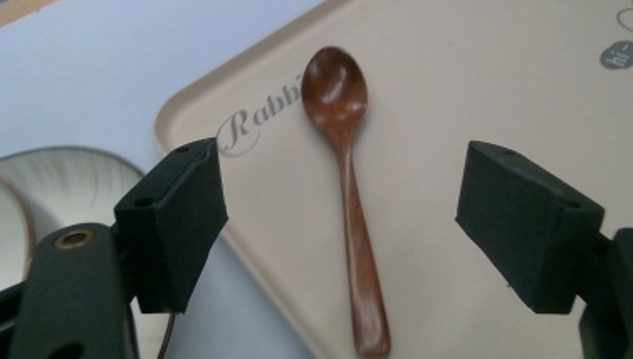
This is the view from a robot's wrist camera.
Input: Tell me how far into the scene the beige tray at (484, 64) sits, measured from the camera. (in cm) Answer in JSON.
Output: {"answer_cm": 24.1}
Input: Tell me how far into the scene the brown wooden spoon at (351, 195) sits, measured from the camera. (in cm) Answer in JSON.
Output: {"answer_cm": 19.5}
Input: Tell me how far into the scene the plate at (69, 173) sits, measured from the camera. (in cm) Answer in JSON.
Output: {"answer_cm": 20.6}
